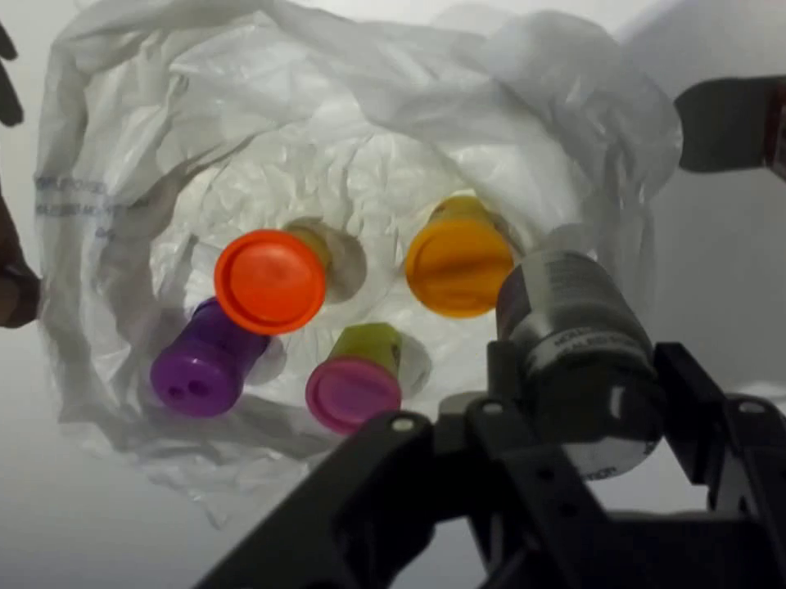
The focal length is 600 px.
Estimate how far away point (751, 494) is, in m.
0.095
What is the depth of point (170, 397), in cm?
31.3
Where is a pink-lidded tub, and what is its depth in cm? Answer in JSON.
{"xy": [352, 392], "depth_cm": 32.0}
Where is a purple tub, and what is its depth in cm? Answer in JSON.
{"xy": [205, 359], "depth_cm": 30.6}
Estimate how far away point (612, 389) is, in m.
0.155
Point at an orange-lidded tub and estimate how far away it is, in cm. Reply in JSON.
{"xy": [272, 281], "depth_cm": 28.5}
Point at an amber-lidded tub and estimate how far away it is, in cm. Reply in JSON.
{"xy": [459, 267], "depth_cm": 28.2}
